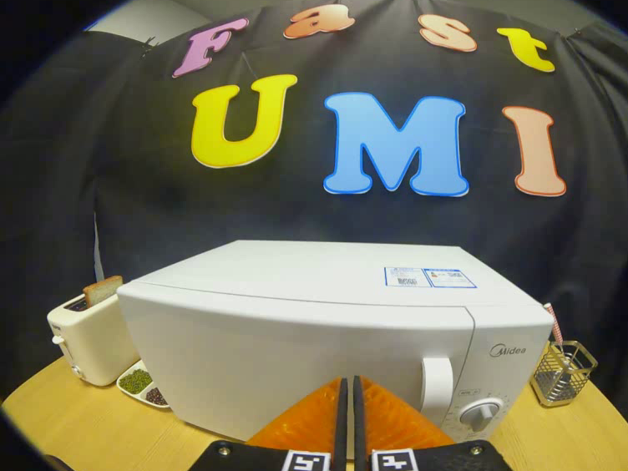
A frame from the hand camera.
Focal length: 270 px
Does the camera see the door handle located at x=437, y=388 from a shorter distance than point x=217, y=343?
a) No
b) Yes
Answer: b
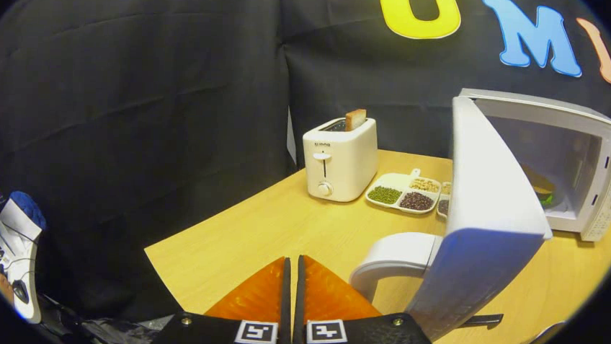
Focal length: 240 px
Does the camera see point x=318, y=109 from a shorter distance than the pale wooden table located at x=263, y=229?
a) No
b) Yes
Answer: a
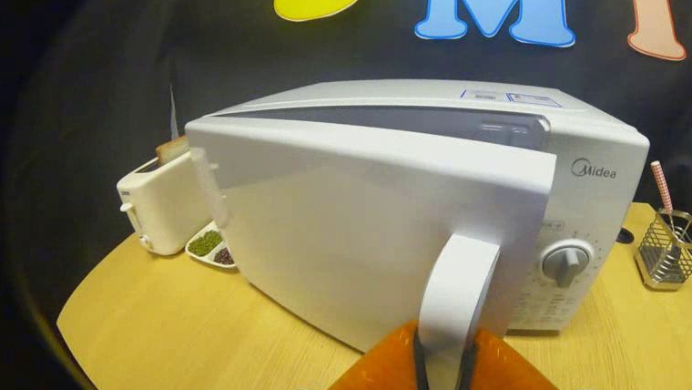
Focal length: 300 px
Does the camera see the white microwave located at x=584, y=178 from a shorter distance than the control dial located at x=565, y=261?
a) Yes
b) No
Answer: a
